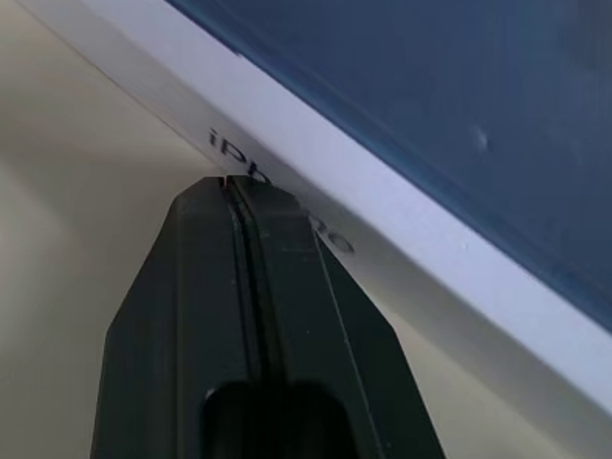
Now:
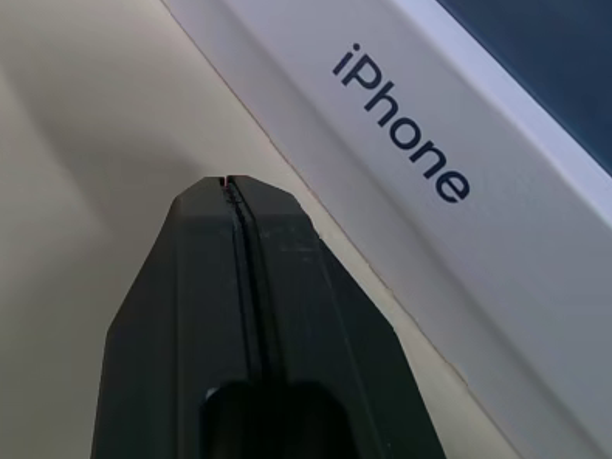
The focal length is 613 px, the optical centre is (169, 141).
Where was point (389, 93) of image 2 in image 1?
moved
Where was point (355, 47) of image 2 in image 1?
moved
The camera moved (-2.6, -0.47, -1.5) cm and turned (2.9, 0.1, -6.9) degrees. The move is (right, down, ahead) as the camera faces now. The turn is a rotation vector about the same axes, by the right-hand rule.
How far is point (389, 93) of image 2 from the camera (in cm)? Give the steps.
In image 1: it moved, so can't triangulate
Depth by eye ≈ 9.2 cm
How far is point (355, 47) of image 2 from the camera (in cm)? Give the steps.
In image 1: it moved, so can't triangulate
Depth by eye ≈ 9.5 cm
